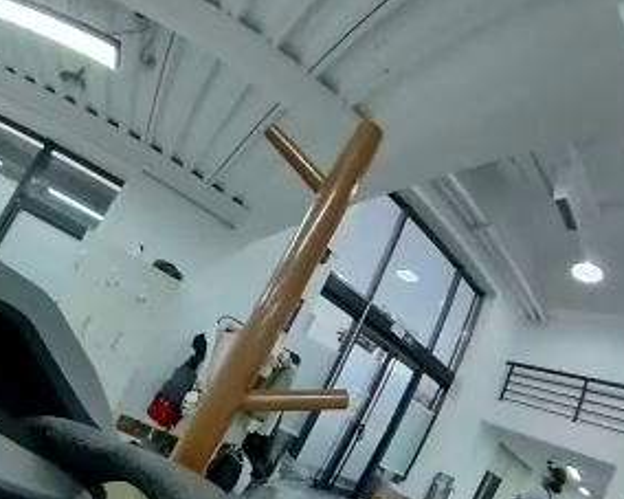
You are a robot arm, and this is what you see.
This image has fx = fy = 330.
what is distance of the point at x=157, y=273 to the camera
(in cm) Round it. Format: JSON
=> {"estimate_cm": 269}
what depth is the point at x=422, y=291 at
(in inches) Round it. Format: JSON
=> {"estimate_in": 205}
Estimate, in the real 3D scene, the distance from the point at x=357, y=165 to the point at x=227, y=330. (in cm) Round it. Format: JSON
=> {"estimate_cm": 291}
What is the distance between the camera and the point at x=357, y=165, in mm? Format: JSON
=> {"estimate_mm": 341}
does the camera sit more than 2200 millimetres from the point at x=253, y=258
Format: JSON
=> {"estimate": true}
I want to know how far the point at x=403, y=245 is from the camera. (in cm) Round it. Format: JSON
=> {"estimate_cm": 506}
